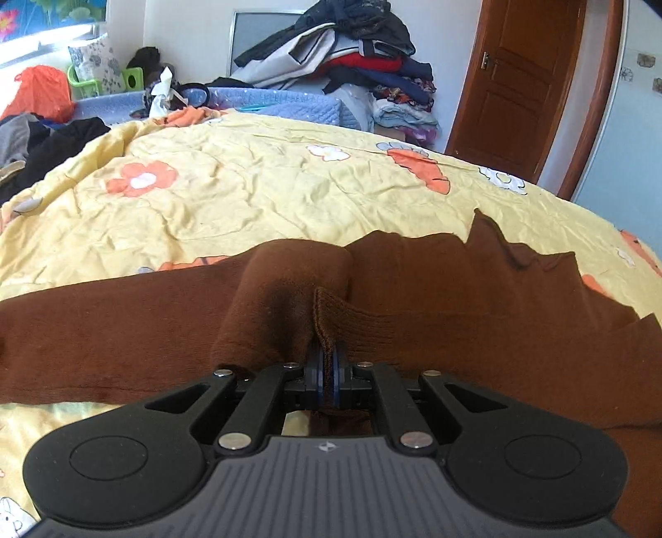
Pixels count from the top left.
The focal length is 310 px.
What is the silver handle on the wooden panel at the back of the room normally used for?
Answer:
It is used for opening and closing the door.
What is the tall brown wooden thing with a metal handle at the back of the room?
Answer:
It is a door.
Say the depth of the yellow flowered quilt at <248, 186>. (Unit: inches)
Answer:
12.7
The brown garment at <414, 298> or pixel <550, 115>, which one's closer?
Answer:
brown garment at <414, 298>
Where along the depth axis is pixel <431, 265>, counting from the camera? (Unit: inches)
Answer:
9.7
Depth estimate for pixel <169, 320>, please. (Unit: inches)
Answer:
6.9
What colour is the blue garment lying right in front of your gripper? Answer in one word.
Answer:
Brown, not blue.
